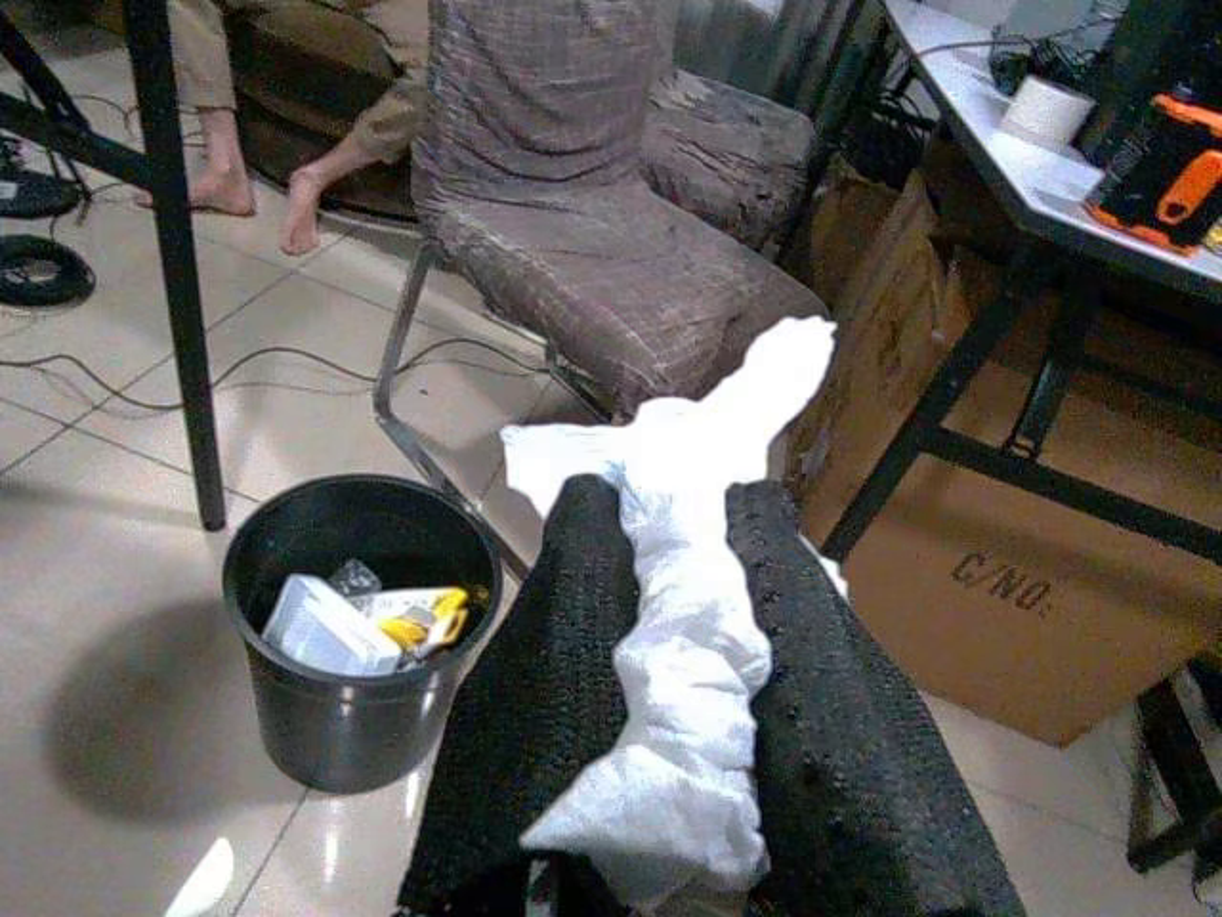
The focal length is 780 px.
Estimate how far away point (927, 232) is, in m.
1.063
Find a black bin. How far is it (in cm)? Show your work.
Location: (417, 543)
Edges: (334, 479), (411, 767)
Span in the image = √((411 - 334)² + (767 - 479)²) = 298 px
Actual span ≈ 31.3 cm
Depth = focal length · actual span / span in the image = 780 · 31.3 / 298 = 81.9 cm
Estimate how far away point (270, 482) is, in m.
1.074
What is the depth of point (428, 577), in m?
0.862
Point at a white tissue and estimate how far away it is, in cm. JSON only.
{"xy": [694, 812], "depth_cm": 5.7}
